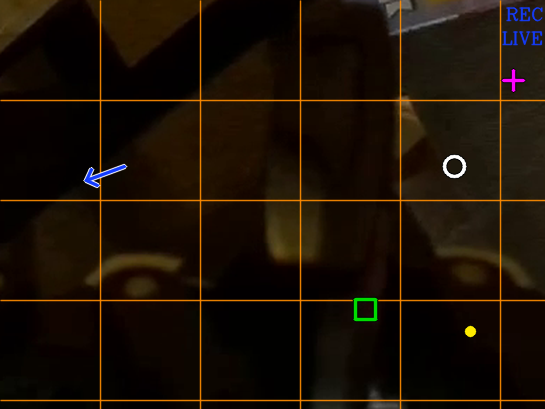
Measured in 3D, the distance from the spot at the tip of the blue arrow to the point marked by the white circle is 89.7cm.
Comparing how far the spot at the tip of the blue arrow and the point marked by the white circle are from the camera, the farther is the spot at the tip of the blue arrow.
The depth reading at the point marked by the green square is 12.3cm.
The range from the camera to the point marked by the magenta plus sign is 59.5cm.
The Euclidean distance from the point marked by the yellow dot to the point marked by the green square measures 1.3cm.
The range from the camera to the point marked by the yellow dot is 11.5cm.
